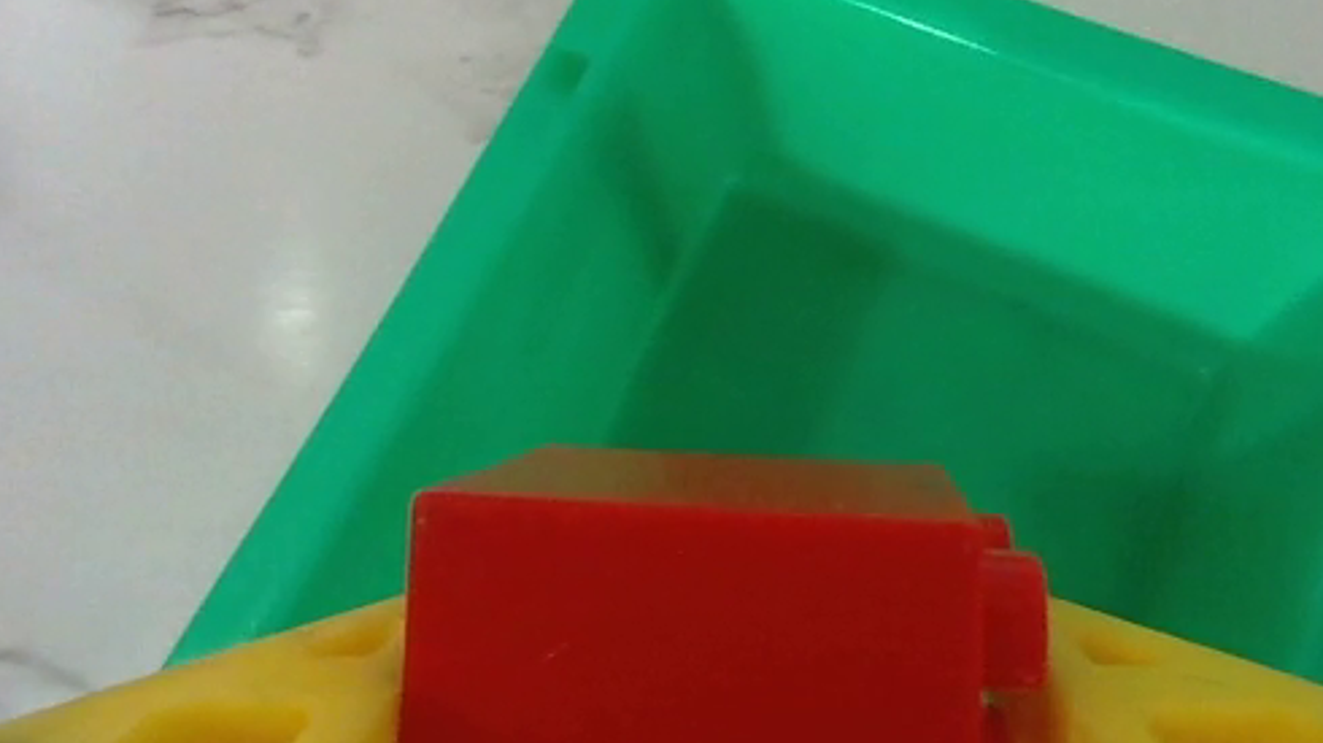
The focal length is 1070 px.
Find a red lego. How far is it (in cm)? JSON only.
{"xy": [689, 665], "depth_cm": 6.6}
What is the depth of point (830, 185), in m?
0.200
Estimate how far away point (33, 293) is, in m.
0.225
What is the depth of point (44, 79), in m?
0.245
